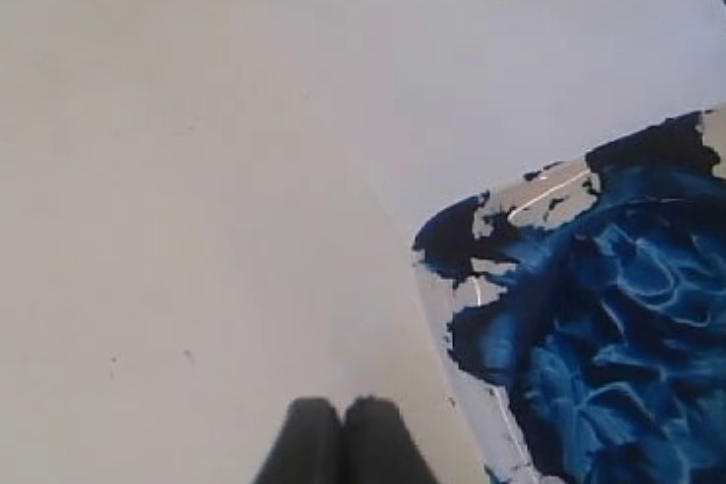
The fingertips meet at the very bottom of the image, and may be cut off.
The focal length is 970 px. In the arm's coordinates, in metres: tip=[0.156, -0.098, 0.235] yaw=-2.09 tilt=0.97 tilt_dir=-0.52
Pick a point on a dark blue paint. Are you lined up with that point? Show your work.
Dark blue paint: pixel (608, 339)
Where the gripper would land, going straight down: below the image
Error right in the image ≈ 0.109 m
Error up in the image ≈ 0.137 m
Image right, in the arm's axes = (cos(yaw), sin(yaw)) = (cos(-2.09), sin(-2.09)) = (-0.496, -0.868)
Image up, in the arm's axes = (-sin(yaw), cos(yaw)) = (0.868, -0.496)
Move = error right × image right + error up × image up = 0.109 × (-0.496, -0.868) + 0.137 × (0.868, -0.496) = (0.065, -0.163) m
New position = tip + move = (0.156, -0.098) + (0.065, -0.163) = (0.221, -0.261) m
Length of the move = √(0.065² + (-0.163)²) = 0.175 m
Lined up (within 0.02 m)? 0.175 ≥ 0.02, so no
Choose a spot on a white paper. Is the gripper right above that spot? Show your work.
White paper: pixel (455, 83)
Where the gripper would land, going straight down: below the image
Error right in the image ≈ 0.061 m
Error up in the image ≈ 0.281 m
Image right, in the arm's axes = (cos(yaw), sin(yaw)) = (cos(-2.09), sin(-2.09)) = (-0.496, -0.868)
Image up, in the arm's axes = (-sin(yaw), cos(yaw)) = (0.868, -0.496)
Move = error right × image right + error up × image up = 0.061 × (-0.496, -0.868) + 0.281 × (0.868, -0.496) = (0.214, -0.192) m
New position = tip + move = (0.156, -0.098) + (0.214, -0.192) = (0.370, -0.290) m
Length of the move = √(0.214² + (-0.192)²) = 0.288 m
Lined up (within 0.02 m)? 0.288 ≥ 0.02, so no
